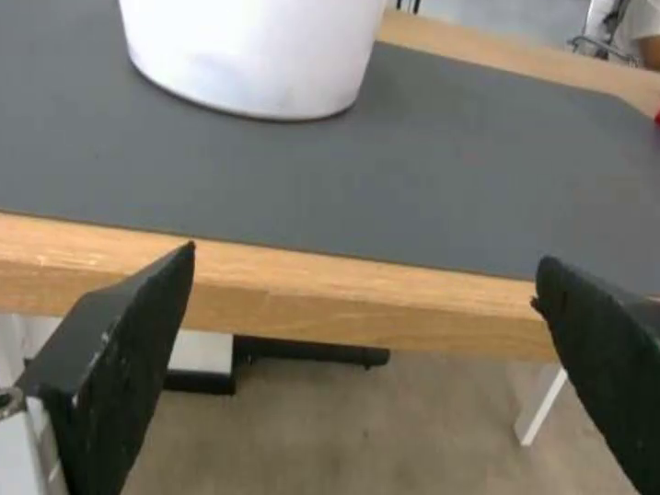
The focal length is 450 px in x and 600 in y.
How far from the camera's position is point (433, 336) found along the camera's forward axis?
0.232 metres

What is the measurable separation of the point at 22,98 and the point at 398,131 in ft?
0.862

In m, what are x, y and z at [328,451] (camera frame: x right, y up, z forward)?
(-0.004, -0.384, 1.107)

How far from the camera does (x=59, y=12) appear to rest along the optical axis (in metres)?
0.402

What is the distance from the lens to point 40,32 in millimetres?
361

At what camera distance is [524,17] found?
3.065 metres

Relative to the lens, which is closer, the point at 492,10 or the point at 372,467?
the point at 372,467

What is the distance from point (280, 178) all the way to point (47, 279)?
0.131 m

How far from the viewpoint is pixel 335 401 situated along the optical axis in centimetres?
122.2

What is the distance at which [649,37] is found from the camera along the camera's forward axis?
72.52 inches

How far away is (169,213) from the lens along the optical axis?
0.748ft

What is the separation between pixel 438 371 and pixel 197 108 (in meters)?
1.210

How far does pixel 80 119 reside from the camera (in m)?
0.275

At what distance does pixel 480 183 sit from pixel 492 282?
0.100m

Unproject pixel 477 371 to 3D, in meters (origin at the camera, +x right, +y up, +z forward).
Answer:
(0.474, -0.299, 1.425)

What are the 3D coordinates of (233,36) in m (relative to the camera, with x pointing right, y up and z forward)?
(-0.062, 0.102, 0.292)

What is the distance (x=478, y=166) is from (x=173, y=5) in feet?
0.773

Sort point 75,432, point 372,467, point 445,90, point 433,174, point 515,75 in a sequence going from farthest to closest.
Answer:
1. point 372,467
2. point 515,75
3. point 445,90
4. point 433,174
5. point 75,432

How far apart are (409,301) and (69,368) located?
6.65 inches

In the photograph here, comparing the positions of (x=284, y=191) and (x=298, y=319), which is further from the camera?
(x=284, y=191)

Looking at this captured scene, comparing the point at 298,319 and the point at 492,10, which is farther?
the point at 492,10

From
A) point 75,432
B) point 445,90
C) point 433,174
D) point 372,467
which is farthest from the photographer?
point 372,467

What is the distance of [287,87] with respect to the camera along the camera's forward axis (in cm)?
32.0
